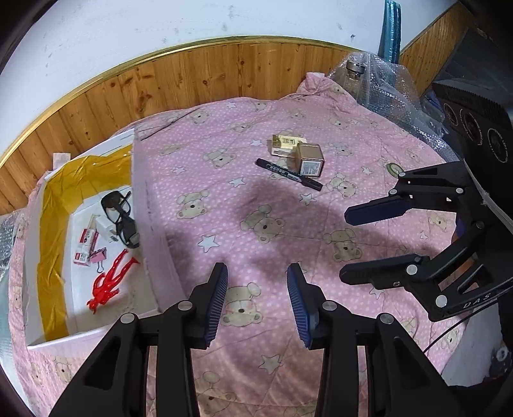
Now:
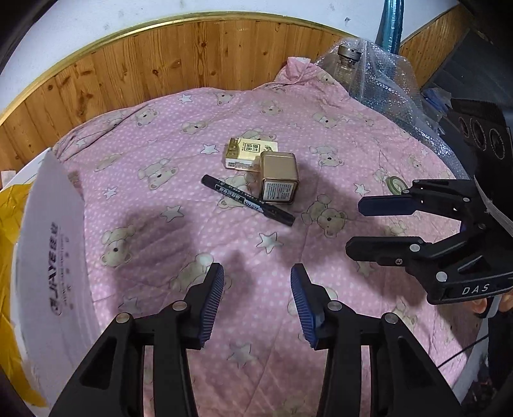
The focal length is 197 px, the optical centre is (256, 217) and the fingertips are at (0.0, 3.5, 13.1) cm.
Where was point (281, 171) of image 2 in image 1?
[312, 154]
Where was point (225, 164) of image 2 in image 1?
[271, 152]
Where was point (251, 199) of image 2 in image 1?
[293, 173]
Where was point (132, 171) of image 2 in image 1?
[197, 155]
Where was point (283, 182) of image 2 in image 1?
[314, 161]
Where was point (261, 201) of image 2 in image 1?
[299, 175]
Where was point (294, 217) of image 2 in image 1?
[322, 184]
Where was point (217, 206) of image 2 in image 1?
[268, 178]
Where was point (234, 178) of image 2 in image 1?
[278, 161]
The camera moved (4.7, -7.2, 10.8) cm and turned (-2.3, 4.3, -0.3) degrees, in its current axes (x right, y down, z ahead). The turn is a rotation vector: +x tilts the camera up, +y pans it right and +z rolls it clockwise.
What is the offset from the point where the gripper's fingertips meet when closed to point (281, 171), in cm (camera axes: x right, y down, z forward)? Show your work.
Same point in image 1: (312, 154)
Lens distortion: too large to triangulate
Estimated depth ≈ 23.1 cm
Right of the camera ≈ 2.9 cm
Down from the camera ≈ -5.6 cm
Offset = (right, down, depth) - fingertips = (2.9, -5.6, 23.1) - (0.0, 3.5, 13.1) = (2.9, -9.1, 10.0) cm
Between the fingers? no
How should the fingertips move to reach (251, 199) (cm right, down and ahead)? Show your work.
Same point in image 1: (293, 173)
Lens distortion: small
Corrected for the turn = (293, 173) rotated by (2.3, -4.3, 0.3) degrees = (278, 165)
Shift in y = 165 - 199 = -34 px
Pixels from centre = 165 - 217 = -52 px
Depth = (focal length × move down - pixels from centre × move ahead) / shift = (197 × (-7.2) - (-52) × 10.8) / (-34) = (-1418.4 - (-561.6)) / (-34) = -856.8 / (-34) = 25.2 cm
Right of the camera = (x - centre x) × depth / focal length = (251 - 256) × 25.2 / 197 = -0.6 cm
Down from the camera = (y - centre y) × depth / focal length = (199 - 217) × 25.2 / 197 = -2.3 cm
Offset = (right, down, depth) - fingertips = (-0.6, -2.3, 25.2) - (0.0, 3.5, 13.1) = (-0.6, -5.8, 12.1) cm
Between the fingers? no
